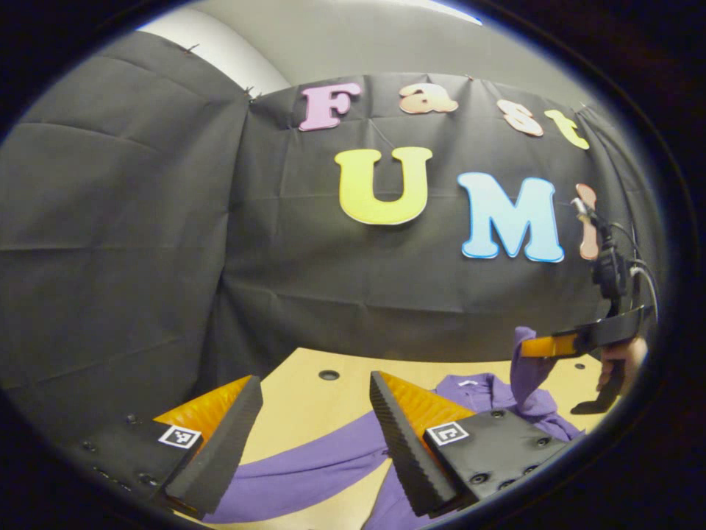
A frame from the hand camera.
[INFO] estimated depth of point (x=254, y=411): 111 millimetres
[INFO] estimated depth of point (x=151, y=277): 579 millimetres
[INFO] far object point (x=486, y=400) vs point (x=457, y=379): point (x=457, y=379)
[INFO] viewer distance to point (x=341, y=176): 852 millimetres
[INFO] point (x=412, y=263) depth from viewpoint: 758 millimetres
